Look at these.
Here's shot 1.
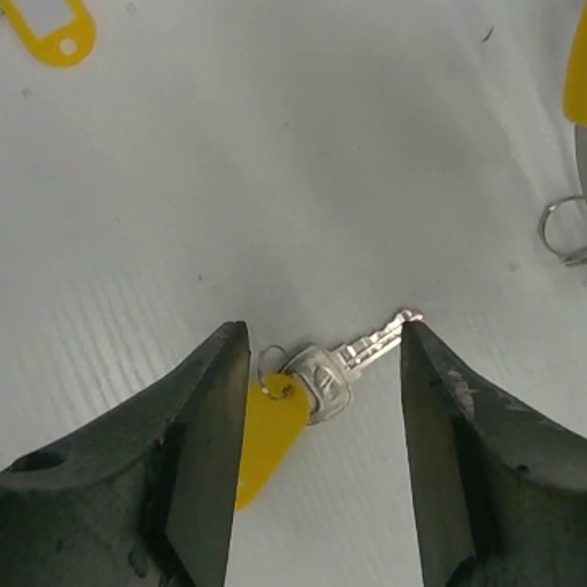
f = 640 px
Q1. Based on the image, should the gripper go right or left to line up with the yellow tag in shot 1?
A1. Left

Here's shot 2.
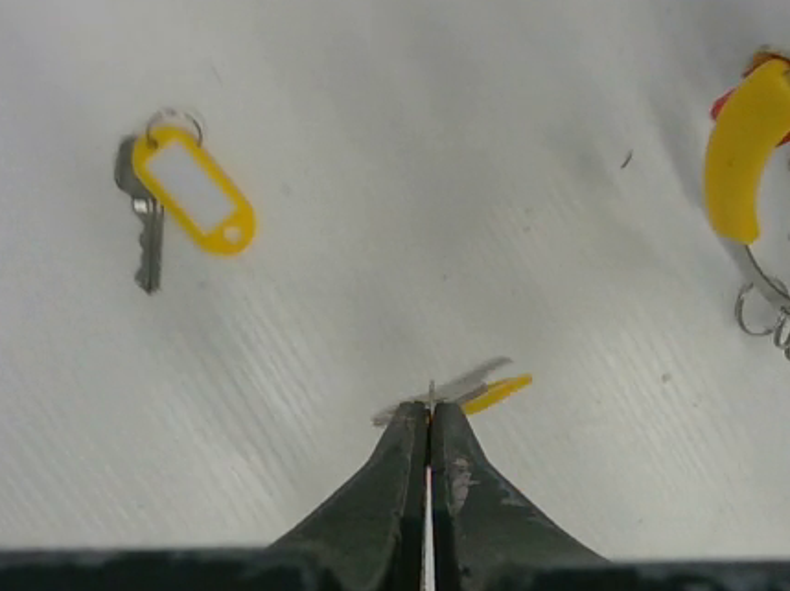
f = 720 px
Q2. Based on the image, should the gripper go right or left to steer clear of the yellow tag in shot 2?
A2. Right

